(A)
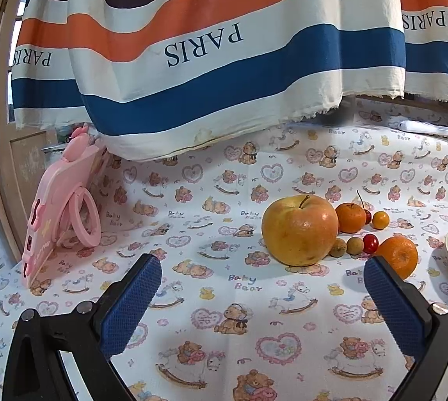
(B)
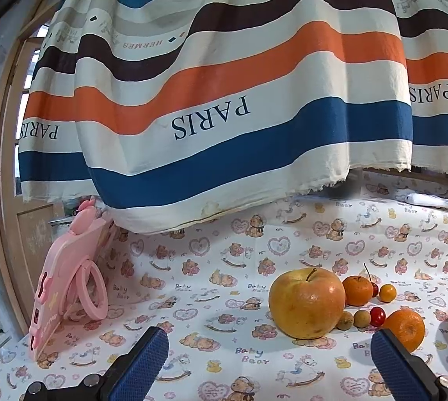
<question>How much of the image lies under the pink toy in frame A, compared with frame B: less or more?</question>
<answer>more</answer>
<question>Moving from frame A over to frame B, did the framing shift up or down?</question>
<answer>up</answer>
